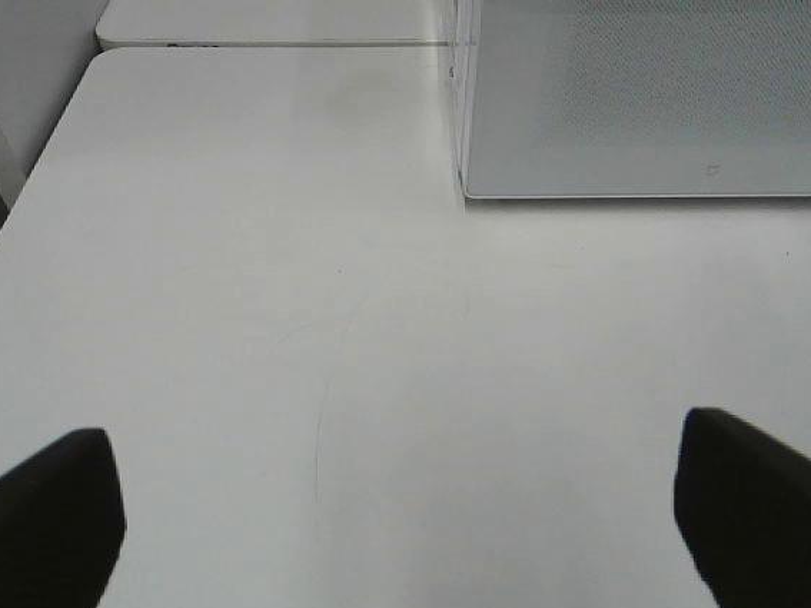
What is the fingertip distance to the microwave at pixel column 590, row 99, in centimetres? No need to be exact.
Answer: About 41 cm.
